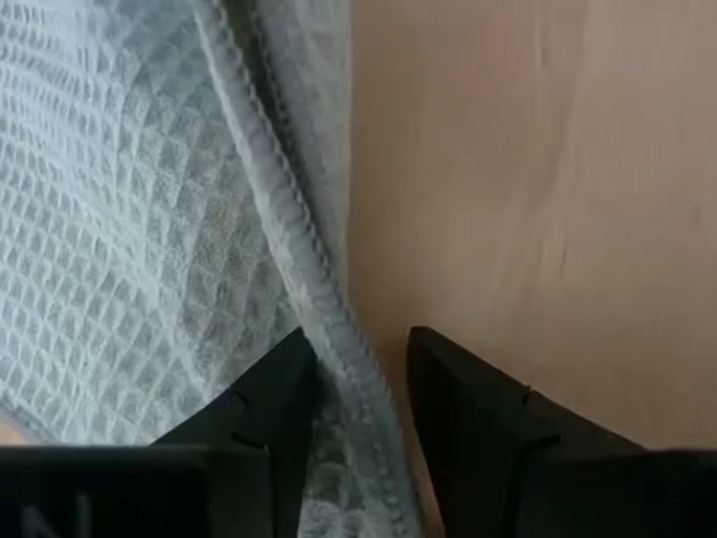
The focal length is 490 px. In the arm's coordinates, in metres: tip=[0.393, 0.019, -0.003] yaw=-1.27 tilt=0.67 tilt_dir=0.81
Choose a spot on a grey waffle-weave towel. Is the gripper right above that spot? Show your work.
Grey waffle-weave towel: at (117, 209)
Going straight down, the gripper lands at: (356, 358)
Error right in the picture: about -0.065 m
Error up in the picture: about 0.041 m
Picture right, in the arm's axes = (cos(yaw), sin(yaw)) = (cos(-1.27), sin(-1.27)) = (0.296, -0.955)
Picture up, in the arm's axes = (-sin(yaw), cos(yaw)) = (0.955, 0.296)
Move = error right * picture right + error up * picture up = -0.065 * (0.296, -0.955) + 0.041 * (0.955, 0.296) = (0.020, 0.074) m
Goal = tip + move = (0.393, 0.019) + (0.020, 0.074) = (0.413, 0.093) m
Distance to move = sqrt(0.020^2 + 0.074^2) = 0.077 m
Lined up (within 0.02 m)? 0.077 >= 0.02, so no
